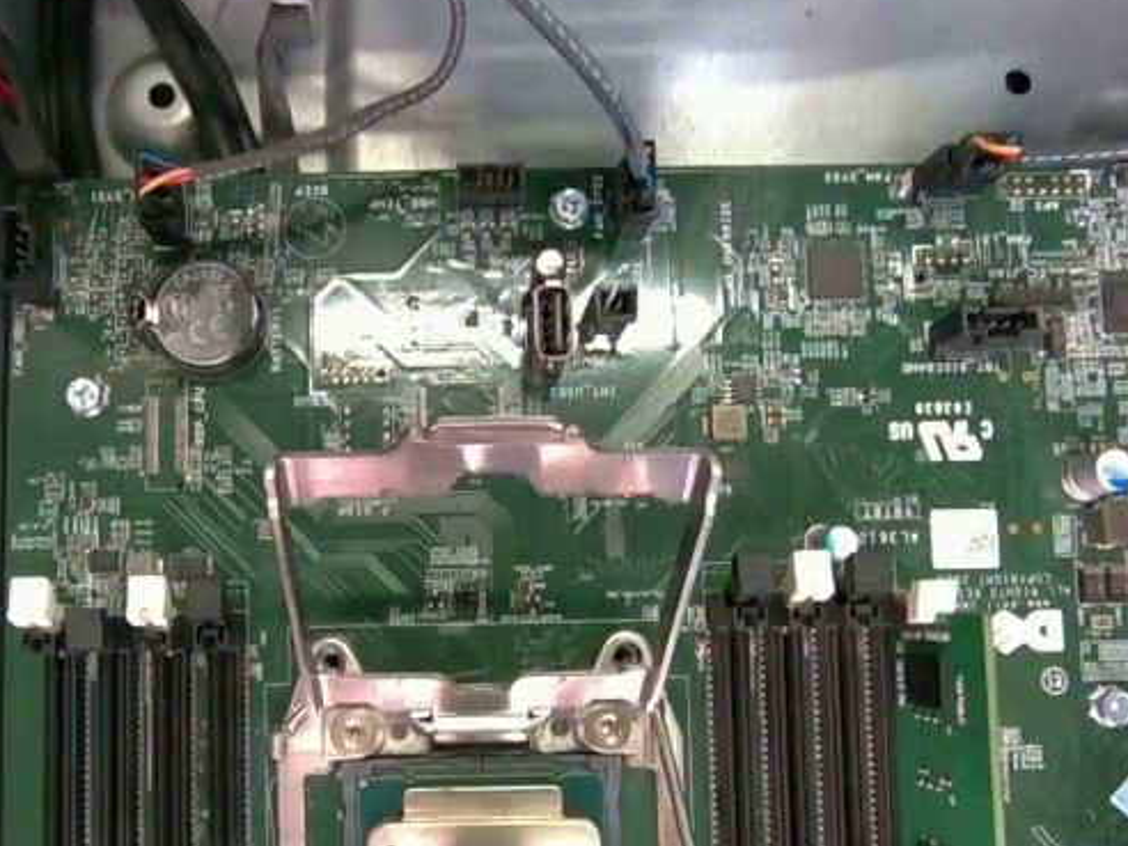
Q1. dist the white sticker at column 964, row 537 to the green circuit board at column 782, row 354? Roughly is fine.
A1. 2 inches

Q2. How far away from the viewer does the green circuit board sit? Roughly is fine.
A2. 7 inches

Q3. Report the depth value at the white sticker. Roughly is fine.
A3. 7 inches

Q4. Check whether the width of the white sticker is under 1 inch.
A4. yes

